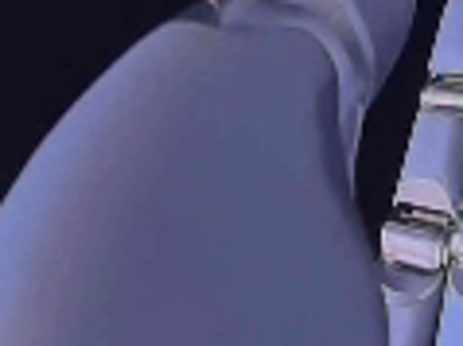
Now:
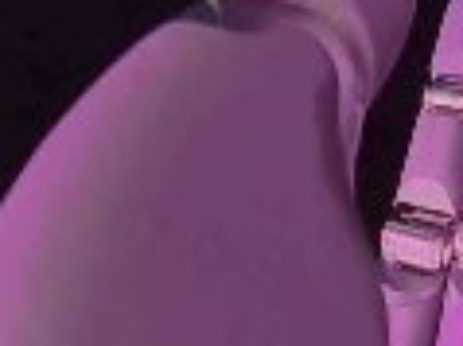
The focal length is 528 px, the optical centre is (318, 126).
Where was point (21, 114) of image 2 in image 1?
[34, 96]
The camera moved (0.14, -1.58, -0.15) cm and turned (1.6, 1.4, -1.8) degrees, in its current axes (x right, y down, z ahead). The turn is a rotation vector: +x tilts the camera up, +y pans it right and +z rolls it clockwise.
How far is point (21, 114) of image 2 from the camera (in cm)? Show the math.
Match in image 1: (34, 96)
Lens distortion: too large to triangulate
Depth ≈ 72.4 cm
